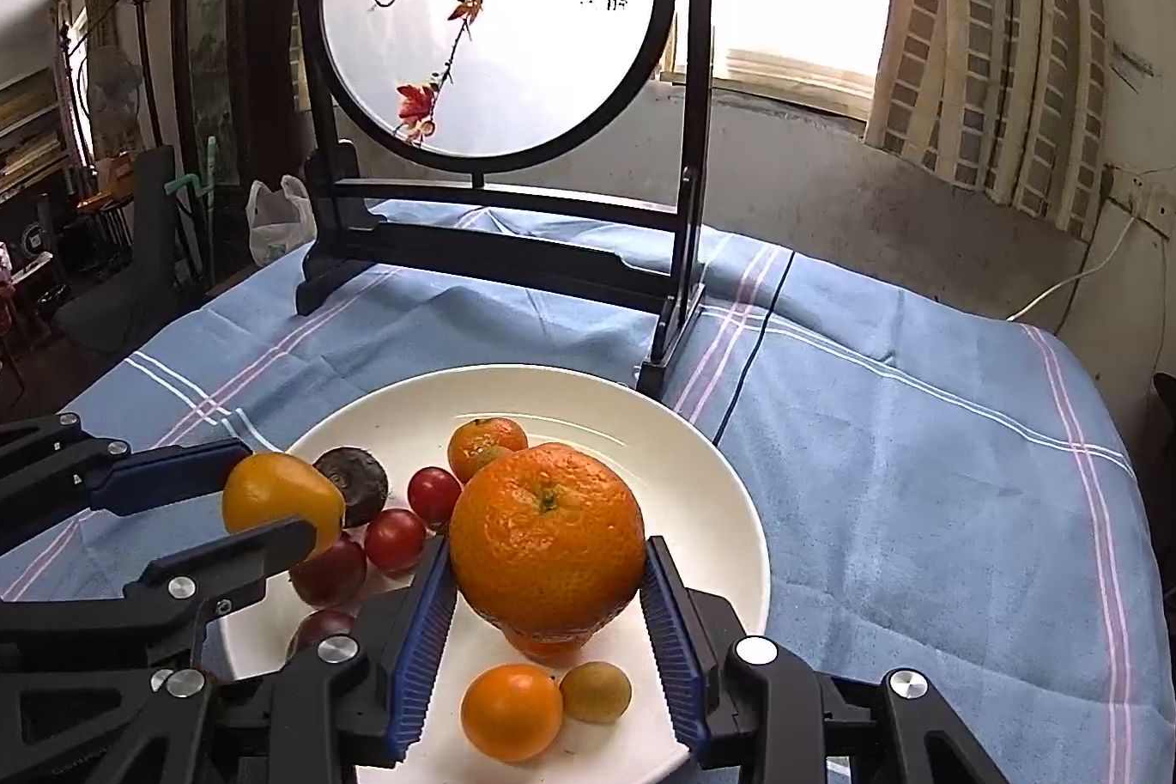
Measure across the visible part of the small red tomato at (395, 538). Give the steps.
True size ≈ 3.1 cm
Edges: (395, 508), (395, 574)
Size in pixels = 574 − 508 = 66 px
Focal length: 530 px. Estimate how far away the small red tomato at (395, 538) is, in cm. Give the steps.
Depth = focal length × true size ÷ size in pixels = 530 × 3.1 ÷ 66 = 24.9 cm
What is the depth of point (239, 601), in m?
0.114
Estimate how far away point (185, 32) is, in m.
1.093
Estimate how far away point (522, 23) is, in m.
0.295
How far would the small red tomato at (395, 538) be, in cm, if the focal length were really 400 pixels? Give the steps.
Depth = focal length × true size ÷ size in pixels = 400 × 3.1 ÷ 66 = 18.8 cm
